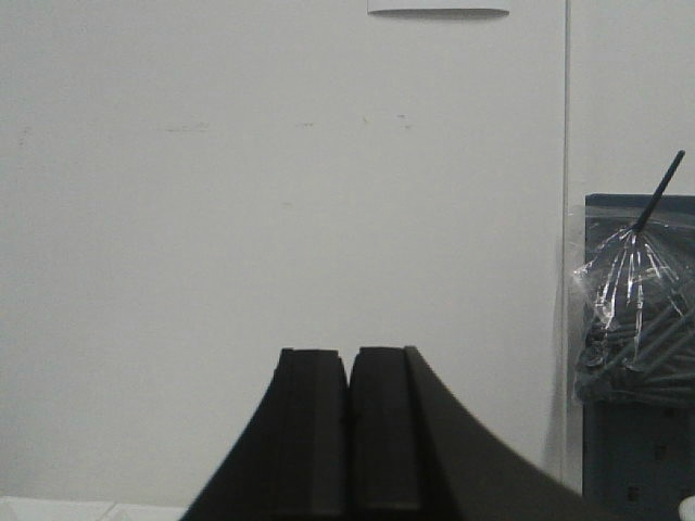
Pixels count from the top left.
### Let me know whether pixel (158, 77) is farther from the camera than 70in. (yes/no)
no

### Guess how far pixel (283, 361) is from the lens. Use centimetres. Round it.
10cm

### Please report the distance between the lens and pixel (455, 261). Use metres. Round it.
0.79m

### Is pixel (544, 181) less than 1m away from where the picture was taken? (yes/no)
yes

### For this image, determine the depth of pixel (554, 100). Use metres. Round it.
0.79m

